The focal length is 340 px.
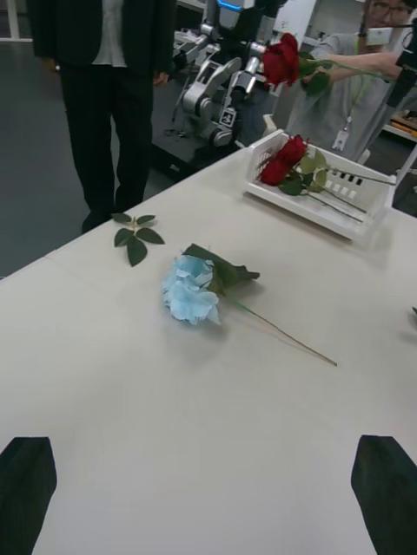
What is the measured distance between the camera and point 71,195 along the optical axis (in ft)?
6.924

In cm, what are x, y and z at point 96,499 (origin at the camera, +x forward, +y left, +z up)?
(33.3, 10.8, -22.0)

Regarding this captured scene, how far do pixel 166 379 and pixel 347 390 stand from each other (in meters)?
0.270

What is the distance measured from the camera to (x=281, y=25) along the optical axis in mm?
2685

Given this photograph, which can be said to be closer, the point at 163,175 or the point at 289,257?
the point at 289,257

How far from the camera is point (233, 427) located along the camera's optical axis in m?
0.421

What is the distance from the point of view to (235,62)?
2205mm

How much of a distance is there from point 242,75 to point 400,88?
5.968 feet

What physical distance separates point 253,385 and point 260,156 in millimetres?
656

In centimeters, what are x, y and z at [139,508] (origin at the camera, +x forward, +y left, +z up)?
(33.5, 6.7, -23.0)

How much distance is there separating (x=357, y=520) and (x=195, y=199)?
67.8cm

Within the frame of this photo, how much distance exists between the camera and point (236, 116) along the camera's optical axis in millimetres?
2178

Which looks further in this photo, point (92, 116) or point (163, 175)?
point (163, 175)

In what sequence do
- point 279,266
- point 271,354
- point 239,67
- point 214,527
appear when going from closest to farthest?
point 214,527 < point 271,354 < point 279,266 < point 239,67

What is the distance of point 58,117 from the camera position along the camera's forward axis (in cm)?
293.0

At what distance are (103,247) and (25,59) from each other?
14.974 feet

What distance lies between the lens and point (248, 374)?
19.09 inches

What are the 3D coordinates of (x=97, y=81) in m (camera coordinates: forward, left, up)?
(1.347, 0.434, 0.784)

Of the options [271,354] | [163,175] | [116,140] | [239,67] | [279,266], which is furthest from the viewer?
[116,140]

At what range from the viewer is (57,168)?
2.301 m

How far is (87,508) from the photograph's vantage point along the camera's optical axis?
1.069 feet

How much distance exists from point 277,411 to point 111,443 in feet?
0.699

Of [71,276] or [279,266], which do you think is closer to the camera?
[71,276]
